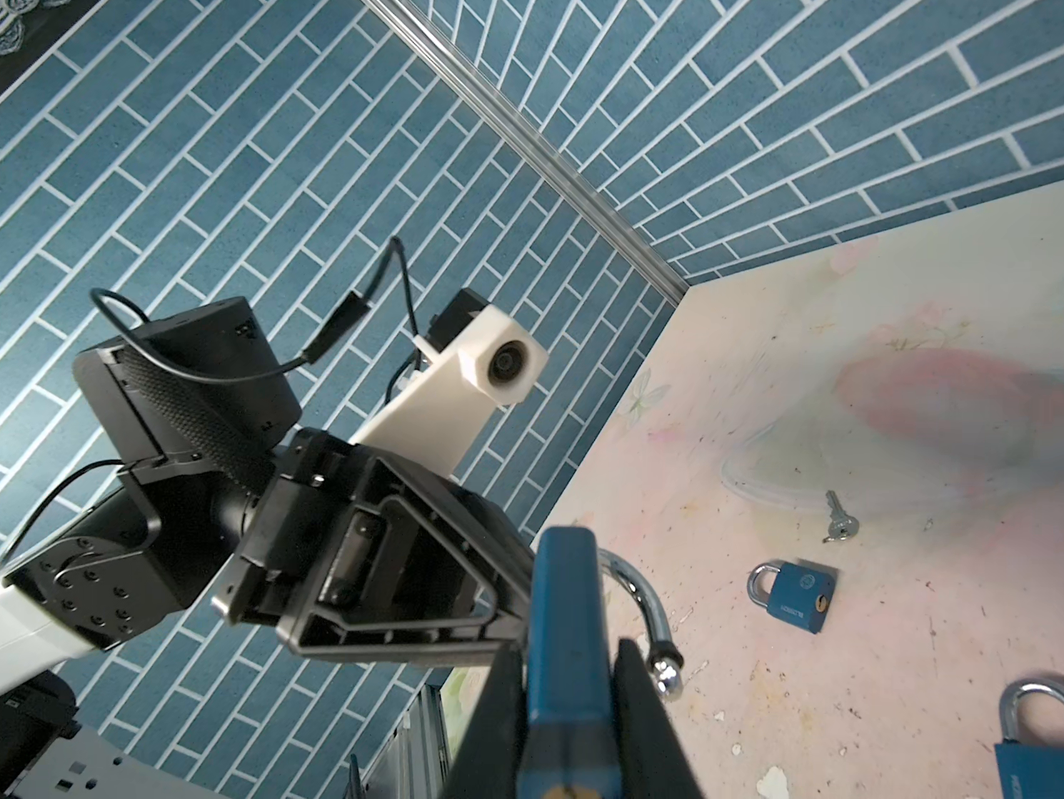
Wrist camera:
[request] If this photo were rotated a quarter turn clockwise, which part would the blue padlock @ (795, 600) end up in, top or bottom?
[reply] bottom
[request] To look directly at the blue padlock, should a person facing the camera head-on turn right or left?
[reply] left
